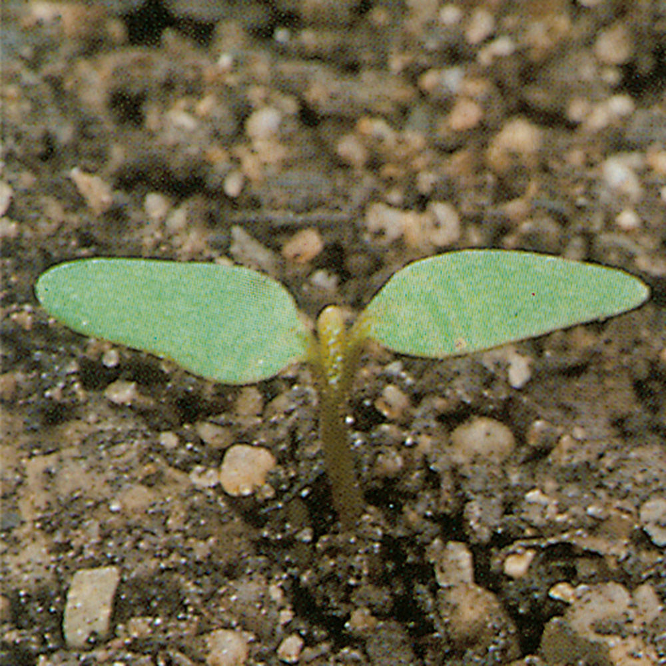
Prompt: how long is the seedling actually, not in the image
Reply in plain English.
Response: Somewhere around 2.0 centimeters.

